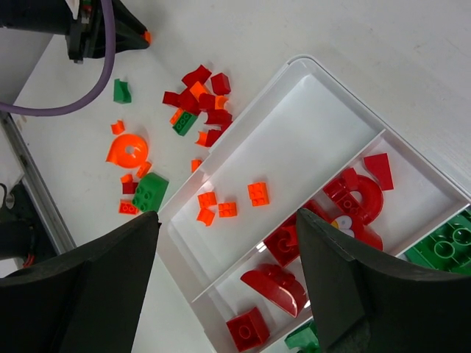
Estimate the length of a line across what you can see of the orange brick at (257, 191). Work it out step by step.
Actual size ≈ 2.3 cm
Opposite edges: (256, 183), (260, 205)
Size in the image = sqrt((260 - 256)^2 + (205 - 183)^2) = 22 px
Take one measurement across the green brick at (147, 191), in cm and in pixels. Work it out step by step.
Actual size ≈ 3.5 cm
Opposite edges: (137, 187), (163, 198)
Size in the image = sqrt((163 - 137)^2 + (198 - 187)^2) = 28 px
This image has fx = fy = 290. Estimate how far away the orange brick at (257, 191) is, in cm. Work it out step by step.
Distance from the camera = focal length * actual size / size in the image = 290 * 2.3 / 22 = 30.3 cm
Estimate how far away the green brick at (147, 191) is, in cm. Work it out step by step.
Distance from the camera = focal length * actual size / size in the image = 290 * 3.5 / 28 = 36.2 cm
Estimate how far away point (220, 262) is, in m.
0.338
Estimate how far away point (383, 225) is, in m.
0.259
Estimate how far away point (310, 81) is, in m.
0.296
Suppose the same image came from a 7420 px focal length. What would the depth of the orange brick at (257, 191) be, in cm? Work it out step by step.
Distance from the camera = focal length * actual size / size in the image = 7420 * 2.3 / 22 = 775.7 cm
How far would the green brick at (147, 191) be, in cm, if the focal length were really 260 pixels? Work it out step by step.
Distance from the camera = focal length * actual size / size in the image = 260 * 3.5 / 28 = 32.5 cm
